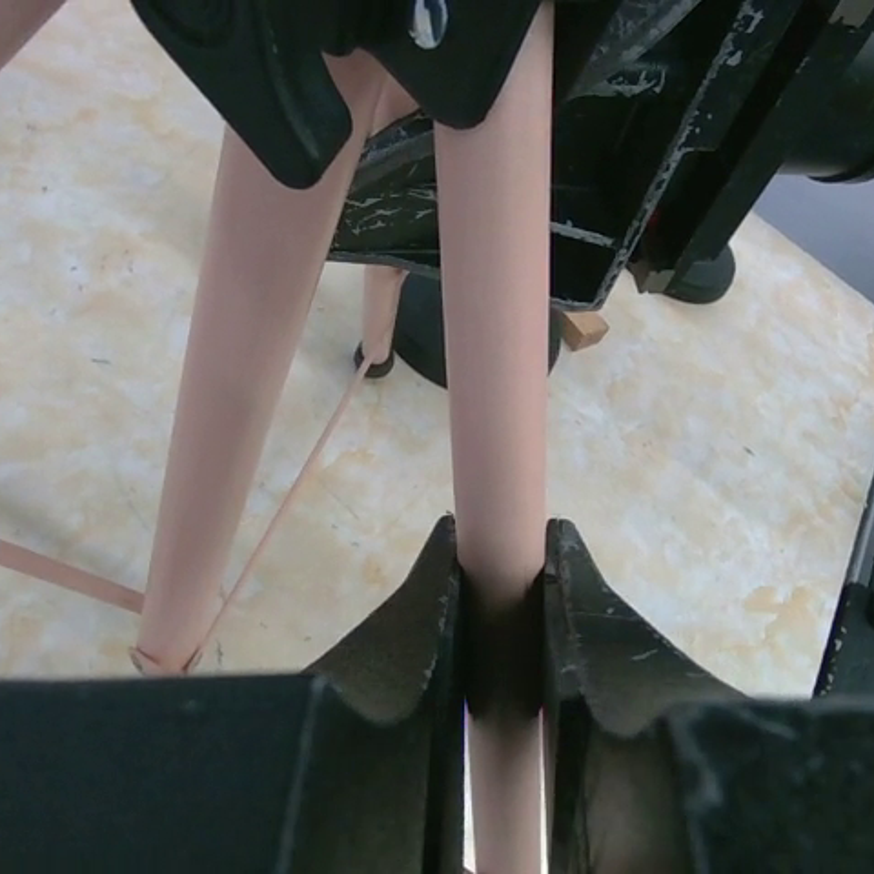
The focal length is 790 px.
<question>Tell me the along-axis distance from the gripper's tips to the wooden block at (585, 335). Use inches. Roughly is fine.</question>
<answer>Roughly 11 in ahead of the tips.</answer>
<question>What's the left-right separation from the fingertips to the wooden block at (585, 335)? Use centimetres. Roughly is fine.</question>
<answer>From here, 5 cm to the right.</answer>
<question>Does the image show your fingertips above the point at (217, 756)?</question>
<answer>Yes.</answer>
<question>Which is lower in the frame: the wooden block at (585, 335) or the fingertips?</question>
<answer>The fingertips are lower in the frame.</answer>
